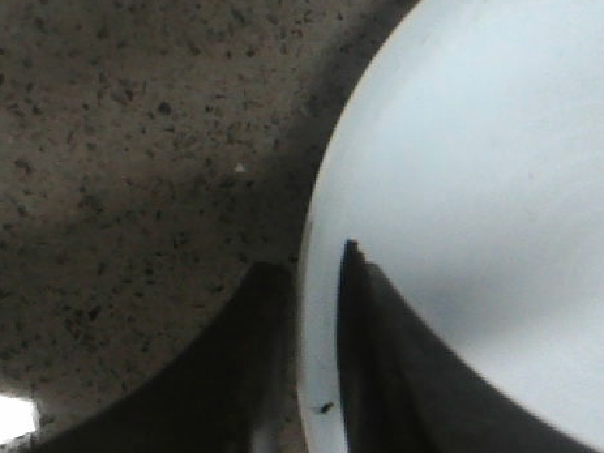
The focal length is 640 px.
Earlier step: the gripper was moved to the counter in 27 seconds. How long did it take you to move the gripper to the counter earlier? 27 seconds
How far is the plate at (528, 205) from me, looking through this camera? roughly 16.2 centimeters
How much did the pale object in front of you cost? Can't tell from a photo.
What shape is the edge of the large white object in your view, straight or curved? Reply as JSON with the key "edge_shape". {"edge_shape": "curved"}
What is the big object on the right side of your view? It looks like a white plate, only partly in view.
